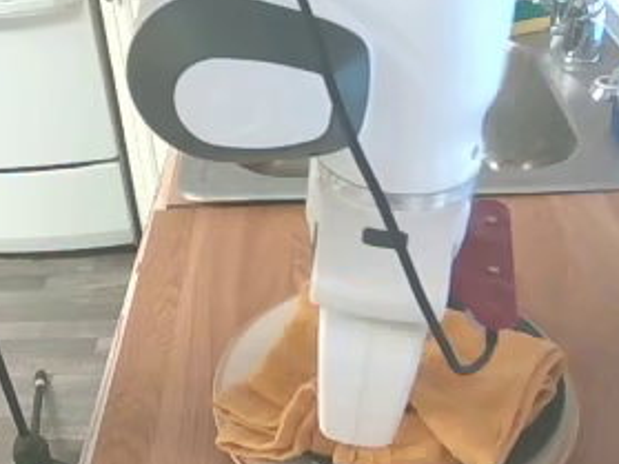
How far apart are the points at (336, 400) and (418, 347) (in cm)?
4.9
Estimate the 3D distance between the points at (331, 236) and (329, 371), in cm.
6.5
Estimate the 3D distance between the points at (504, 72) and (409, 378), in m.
0.148
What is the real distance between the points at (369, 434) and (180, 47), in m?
0.210
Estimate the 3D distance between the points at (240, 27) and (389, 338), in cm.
16.1
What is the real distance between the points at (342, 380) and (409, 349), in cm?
3.6
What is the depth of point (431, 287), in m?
0.393
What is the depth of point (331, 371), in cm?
41.2
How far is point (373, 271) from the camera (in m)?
0.399
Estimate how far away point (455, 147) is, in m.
0.402
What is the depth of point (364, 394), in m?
0.412
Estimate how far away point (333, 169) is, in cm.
42.7
